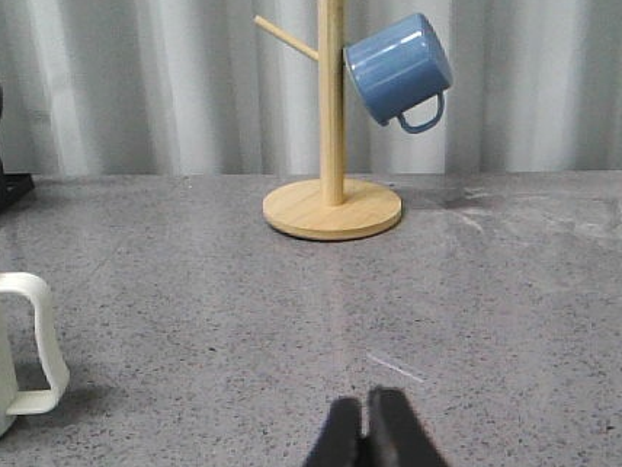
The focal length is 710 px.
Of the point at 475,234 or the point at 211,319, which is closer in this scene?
the point at 211,319

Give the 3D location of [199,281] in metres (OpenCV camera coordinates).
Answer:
(-0.082, 0.036, 0.540)

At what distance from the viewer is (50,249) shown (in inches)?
24.03

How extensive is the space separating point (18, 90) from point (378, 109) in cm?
43.9

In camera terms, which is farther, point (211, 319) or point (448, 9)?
point (448, 9)

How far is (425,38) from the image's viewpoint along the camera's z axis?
550 millimetres

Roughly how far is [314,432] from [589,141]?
1.738 ft

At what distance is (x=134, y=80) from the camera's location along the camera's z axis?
0.791 m

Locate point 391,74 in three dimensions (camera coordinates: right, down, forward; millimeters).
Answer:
(62, -122, 552)

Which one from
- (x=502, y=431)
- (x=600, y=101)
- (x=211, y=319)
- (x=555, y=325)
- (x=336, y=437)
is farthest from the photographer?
(x=600, y=101)

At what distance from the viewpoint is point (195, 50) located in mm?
741

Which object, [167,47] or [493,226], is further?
[167,47]

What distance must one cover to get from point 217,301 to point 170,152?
33.6 cm

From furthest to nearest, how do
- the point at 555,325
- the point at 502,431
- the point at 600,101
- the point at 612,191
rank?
the point at 600,101, the point at 612,191, the point at 555,325, the point at 502,431

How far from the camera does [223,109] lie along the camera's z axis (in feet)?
2.542

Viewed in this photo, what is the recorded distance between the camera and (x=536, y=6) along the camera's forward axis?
71.2 centimetres

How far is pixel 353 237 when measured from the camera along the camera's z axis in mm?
597

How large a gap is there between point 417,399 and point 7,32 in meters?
0.623

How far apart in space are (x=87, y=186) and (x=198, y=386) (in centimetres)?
41.0

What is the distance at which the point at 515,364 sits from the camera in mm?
412

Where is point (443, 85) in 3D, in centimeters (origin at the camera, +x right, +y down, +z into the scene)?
(10.6, -11.7, 56.6)

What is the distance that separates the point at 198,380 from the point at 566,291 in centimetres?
26.0

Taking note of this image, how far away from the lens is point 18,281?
360 millimetres
